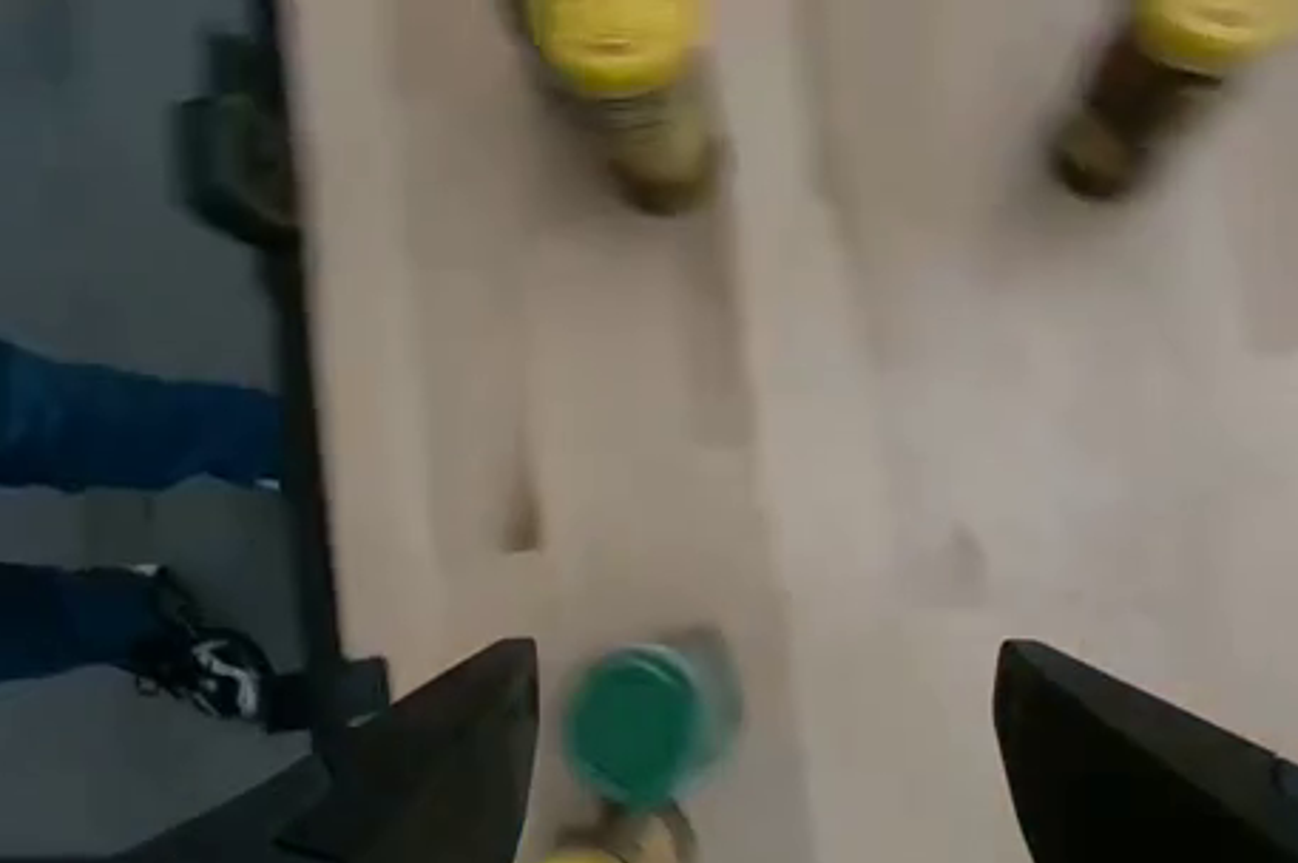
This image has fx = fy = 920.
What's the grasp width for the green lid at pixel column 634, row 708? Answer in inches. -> Maybe 1.6 inches.
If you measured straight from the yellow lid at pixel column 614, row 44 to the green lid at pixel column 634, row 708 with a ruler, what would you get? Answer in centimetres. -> I'd say 19.8 centimetres.
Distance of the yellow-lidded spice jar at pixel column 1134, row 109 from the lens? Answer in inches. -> Around 11.6 inches.
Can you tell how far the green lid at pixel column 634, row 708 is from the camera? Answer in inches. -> I'd say 10.4 inches.
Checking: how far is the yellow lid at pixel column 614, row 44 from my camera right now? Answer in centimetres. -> I'd say 27.7 centimetres.
